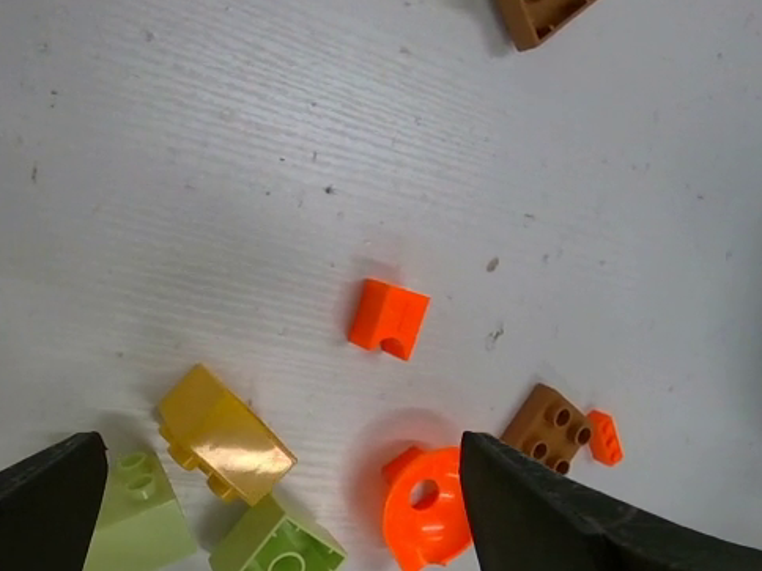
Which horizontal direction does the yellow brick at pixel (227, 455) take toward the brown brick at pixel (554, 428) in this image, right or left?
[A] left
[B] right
[B]

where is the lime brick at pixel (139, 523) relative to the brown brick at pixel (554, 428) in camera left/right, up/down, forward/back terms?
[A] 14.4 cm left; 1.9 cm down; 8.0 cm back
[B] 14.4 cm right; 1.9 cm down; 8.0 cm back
[A]

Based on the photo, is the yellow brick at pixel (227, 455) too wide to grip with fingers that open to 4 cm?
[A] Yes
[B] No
[B]

